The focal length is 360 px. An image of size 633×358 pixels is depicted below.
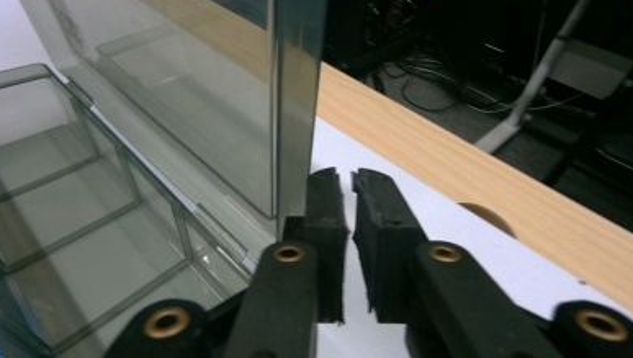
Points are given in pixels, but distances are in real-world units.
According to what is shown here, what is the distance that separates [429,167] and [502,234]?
0.287ft

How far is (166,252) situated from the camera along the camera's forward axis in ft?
0.554

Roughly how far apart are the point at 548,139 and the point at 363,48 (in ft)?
2.814

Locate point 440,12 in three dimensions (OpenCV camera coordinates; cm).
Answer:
(58.0, -77.9, 164.7)

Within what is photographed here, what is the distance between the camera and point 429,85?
1.636 metres

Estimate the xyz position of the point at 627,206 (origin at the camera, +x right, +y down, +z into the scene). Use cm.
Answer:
(107.1, 9.6, 121.6)

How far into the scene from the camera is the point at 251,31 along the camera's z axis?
0.243 ft

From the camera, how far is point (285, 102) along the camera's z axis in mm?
80

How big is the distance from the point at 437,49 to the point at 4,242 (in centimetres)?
186.1

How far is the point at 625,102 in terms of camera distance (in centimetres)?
74.4

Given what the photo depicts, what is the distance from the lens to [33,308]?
0.145 m

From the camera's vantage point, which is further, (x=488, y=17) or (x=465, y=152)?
(x=488, y=17)

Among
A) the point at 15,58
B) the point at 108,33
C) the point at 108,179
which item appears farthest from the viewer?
the point at 15,58

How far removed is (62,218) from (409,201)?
0.185m

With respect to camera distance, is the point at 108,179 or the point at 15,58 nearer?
the point at 108,179

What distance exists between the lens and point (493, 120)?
4.898 feet

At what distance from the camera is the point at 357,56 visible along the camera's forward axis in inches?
60.47

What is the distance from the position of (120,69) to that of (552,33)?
1.616m

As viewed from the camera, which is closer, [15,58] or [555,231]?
[555,231]

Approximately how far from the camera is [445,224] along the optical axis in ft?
0.652

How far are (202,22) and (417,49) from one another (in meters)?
1.937

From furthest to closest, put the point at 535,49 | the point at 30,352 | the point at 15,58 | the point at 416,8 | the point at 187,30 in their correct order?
the point at 416,8 → the point at 535,49 → the point at 15,58 → the point at 30,352 → the point at 187,30

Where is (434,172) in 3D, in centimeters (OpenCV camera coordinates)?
(8.9, -0.5, 27.0)
